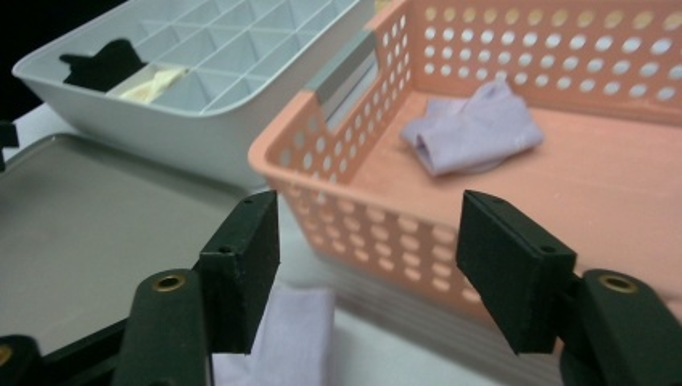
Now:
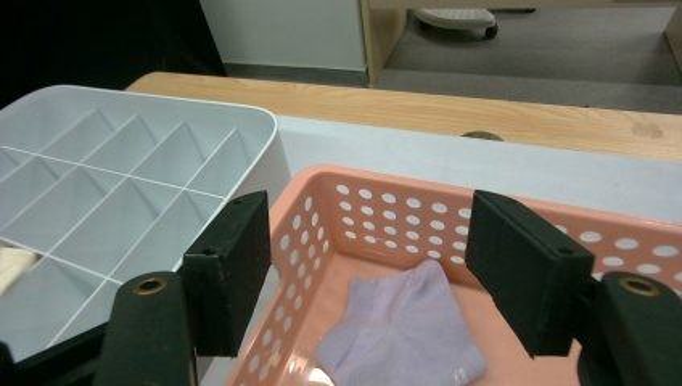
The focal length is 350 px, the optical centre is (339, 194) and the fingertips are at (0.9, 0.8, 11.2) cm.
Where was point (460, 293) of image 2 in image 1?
[539, 114]
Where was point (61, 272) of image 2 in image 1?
[198, 82]
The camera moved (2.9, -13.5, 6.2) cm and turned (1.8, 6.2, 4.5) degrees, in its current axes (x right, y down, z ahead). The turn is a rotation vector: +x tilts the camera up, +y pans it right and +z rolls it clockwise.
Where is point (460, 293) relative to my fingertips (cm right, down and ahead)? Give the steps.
Same point in image 1: (539, 114)
Lens distortion: small
Without the rotation = (539, 114) rotated by (-1.8, -6.2, -4.5) degrees = (484, 116)
Disparity in y = 116 - 293 = -177 px
Pixels from centre = 116 - 194 = -78 px
Depth = (focal length * move down - pixels from centre * move ahead) / disparity = (350 * (-13.5) - (-78) * 6.2) / (-177) = (-4725 - (-483.6)) / (-177) = -4241.4 / (-177) = 24.0 cm
Right of the camera ≈ 8.4 cm
Down from the camera ≈ 6.9 cm
Offset = (right, down, depth) - fingertips = (8.4, 6.9, 24.0) - (0.9, 0.8, 11.2) = (7.5, 6.1, 12.8) cm
Is that point where the fingertips would close? no
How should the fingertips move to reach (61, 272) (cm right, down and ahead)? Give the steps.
Same point in image 1: (198, 82)
Lens distortion: small
Without the rotation = (198, 82) rotated by (-1.8, -6.2, -4.5) degrees = (145, 102)
Disparity in y = 102 - 272 = -170 px
Pixels from centre = 102 - 194 = -92 px
Depth = (focal length * move down - pixels from centre * move ahead) / disparity = (350 * (-13.5) - (-92) * 6.2) / (-170) = (-4725 - (-570.4)) / (-170) = -4154.6 / (-170) = 24.4 cm
Right of the camera ≈ -19.6 cm
Down from the camera ≈ 5.5 cm
Offset = (right, down, depth) - fingertips = (-19.6, 5.5, 24.4) - (0.9, 0.8, 11.2) = (-20.5, 4.7, 13.2) cm
Is that point where the fingertips would close? no
